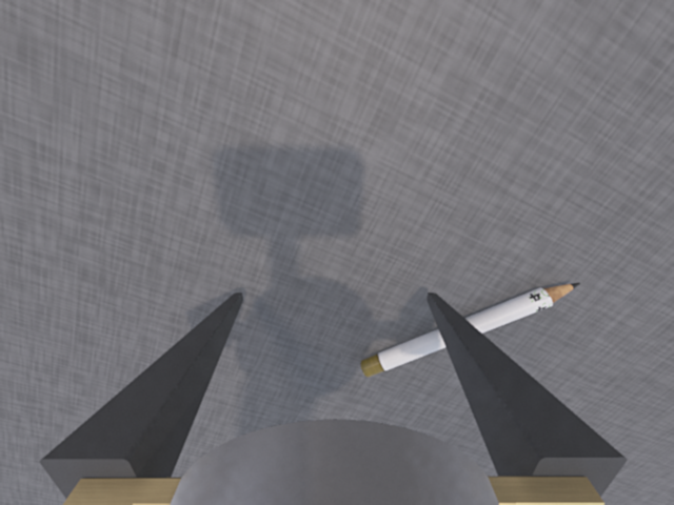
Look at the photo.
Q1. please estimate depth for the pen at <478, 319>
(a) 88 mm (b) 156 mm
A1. (b) 156 mm

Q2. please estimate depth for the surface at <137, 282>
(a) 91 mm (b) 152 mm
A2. (b) 152 mm

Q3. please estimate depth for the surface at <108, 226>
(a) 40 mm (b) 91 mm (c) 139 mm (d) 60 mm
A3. (c) 139 mm

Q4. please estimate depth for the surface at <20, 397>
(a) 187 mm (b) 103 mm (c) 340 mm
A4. (a) 187 mm

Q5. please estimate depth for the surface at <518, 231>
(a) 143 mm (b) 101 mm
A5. (a) 143 mm

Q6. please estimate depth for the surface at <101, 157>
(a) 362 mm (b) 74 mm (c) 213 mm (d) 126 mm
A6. (d) 126 mm

